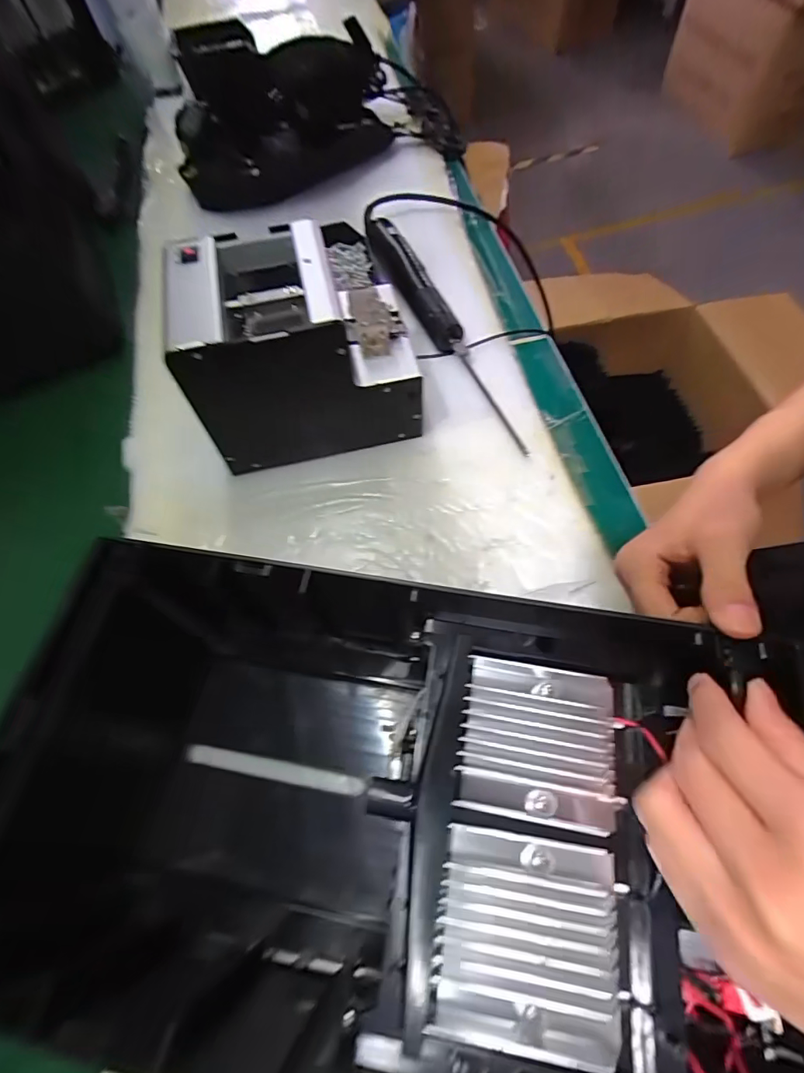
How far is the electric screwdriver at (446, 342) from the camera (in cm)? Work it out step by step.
Edge pixels: (365, 213), (528, 451)
Physical size across the view ≈ 29.6 cm
Apparent size = √((528 − 365)² + (451 − 213)²) = 288 px
Focal length ≈ 480 px
Distance from the camera = focal length × physical size ÷ apparent size = 480 × 29.6 ÷ 288 = 49.3 cm
